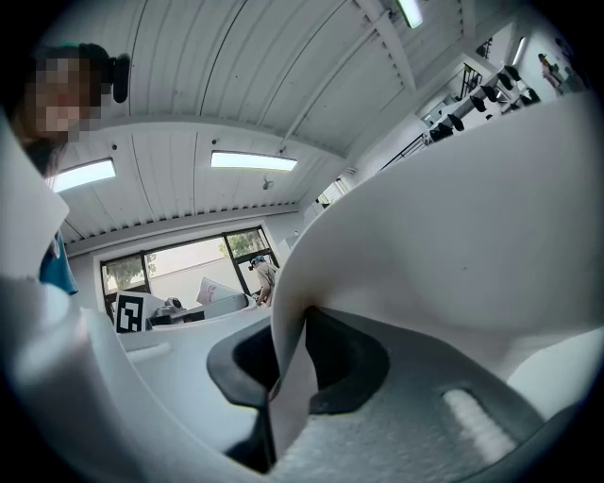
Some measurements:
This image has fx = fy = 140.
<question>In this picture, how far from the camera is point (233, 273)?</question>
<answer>2.56 m.</answer>
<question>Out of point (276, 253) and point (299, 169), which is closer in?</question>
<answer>Point (299, 169).</answer>
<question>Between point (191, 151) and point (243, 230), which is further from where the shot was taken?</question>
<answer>Point (243, 230).</answer>
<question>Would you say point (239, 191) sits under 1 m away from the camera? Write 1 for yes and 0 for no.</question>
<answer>0</answer>
